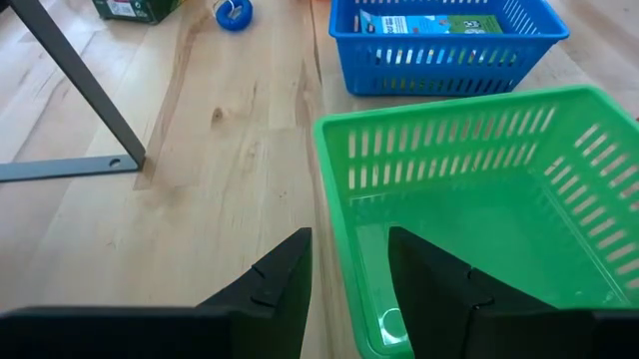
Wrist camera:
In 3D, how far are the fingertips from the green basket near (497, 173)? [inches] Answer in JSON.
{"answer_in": 5.3}
